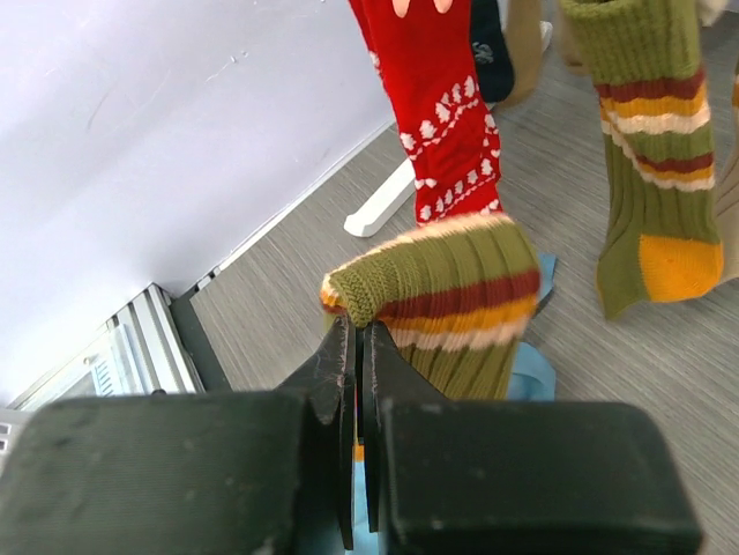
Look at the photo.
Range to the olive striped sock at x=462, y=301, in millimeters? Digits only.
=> 143
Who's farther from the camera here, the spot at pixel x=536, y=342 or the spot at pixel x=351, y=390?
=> spot at pixel x=536, y=342
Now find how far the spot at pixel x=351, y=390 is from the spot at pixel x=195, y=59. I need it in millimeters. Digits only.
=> 542
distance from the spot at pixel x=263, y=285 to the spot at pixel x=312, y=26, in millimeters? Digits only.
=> 331
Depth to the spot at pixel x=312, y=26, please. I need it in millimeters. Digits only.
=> 563
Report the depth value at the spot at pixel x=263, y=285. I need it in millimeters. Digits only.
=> 574
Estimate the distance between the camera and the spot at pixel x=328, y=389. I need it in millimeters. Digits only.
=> 87
